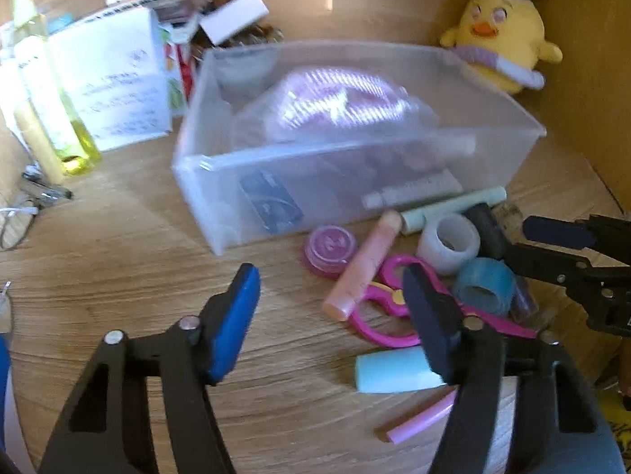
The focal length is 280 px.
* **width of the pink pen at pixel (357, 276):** 0.015m
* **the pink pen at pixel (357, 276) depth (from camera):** 0.142m
